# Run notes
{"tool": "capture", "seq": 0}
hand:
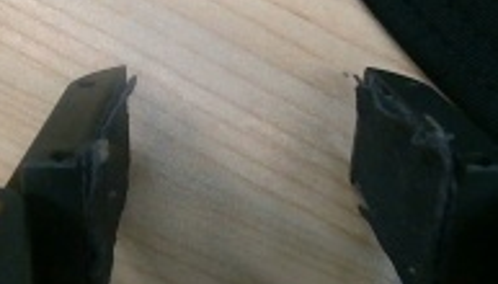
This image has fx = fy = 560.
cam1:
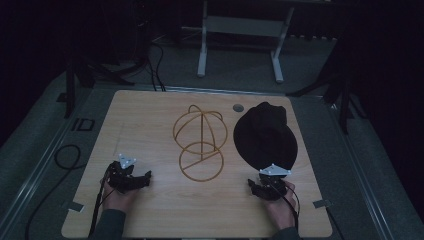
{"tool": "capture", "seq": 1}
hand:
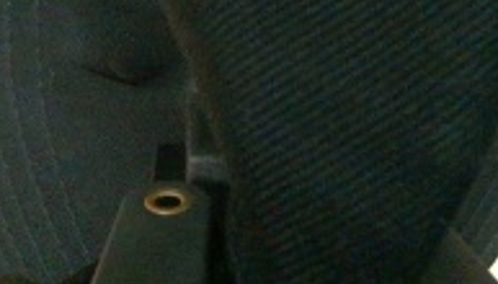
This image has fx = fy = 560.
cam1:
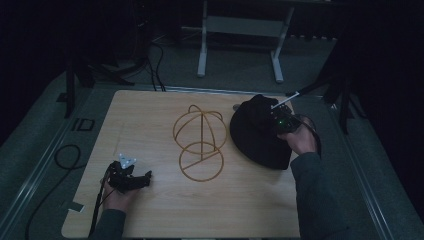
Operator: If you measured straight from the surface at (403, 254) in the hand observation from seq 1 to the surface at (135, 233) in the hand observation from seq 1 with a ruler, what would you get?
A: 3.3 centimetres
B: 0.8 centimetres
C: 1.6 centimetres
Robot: A
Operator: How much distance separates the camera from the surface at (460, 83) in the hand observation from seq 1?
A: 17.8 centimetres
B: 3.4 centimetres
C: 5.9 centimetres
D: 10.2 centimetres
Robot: C
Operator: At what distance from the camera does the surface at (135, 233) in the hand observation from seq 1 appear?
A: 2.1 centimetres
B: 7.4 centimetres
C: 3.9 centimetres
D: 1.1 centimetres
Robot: B
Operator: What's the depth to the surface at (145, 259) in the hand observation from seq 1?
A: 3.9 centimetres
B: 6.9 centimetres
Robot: B
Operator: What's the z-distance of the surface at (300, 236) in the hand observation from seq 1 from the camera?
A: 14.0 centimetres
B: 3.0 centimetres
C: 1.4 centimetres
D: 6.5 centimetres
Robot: D
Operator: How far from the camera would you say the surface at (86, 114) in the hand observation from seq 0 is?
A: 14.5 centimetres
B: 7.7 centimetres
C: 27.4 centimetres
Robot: B
